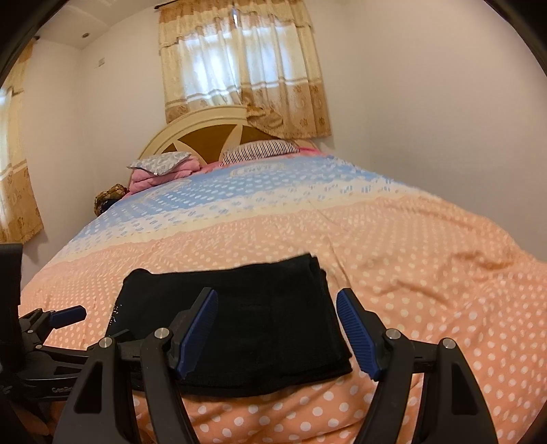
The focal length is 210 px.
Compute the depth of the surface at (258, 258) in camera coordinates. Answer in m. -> Measured from the camera, the surface at (258, 258) is 0.319m away.
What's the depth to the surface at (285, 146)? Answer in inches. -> The distance from the camera to the surface at (285, 146) is 61.8in.
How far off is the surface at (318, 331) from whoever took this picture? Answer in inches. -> The depth of the surface at (318, 331) is 6.7in.
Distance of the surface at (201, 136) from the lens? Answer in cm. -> Seen from the camera, the surface at (201, 136) lies at a depth of 165.1cm.
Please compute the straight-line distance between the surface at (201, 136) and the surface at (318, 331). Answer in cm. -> A string stretched from the surface at (201, 136) to the surface at (318, 331) would measure 190.7cm.
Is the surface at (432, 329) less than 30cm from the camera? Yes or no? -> Yes.
